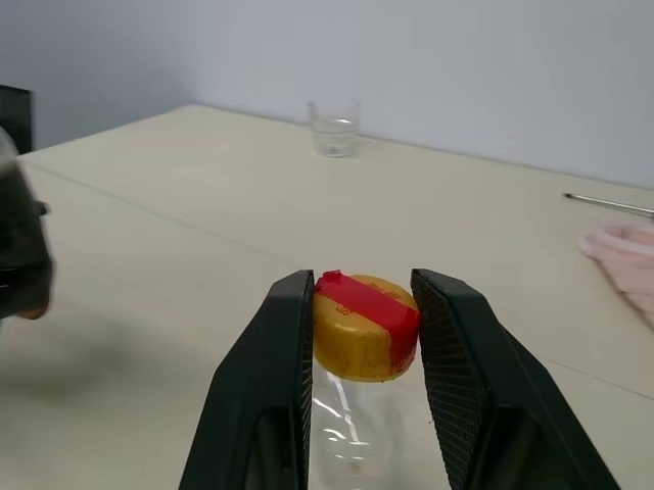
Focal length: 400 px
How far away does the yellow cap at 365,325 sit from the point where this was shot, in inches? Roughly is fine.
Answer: 3
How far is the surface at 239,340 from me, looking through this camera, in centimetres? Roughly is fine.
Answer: 7
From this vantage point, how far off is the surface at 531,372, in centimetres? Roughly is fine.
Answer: 6
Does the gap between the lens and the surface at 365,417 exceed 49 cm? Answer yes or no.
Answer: no
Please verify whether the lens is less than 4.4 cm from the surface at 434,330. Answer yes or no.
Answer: no
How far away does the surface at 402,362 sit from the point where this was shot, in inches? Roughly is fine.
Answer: 3
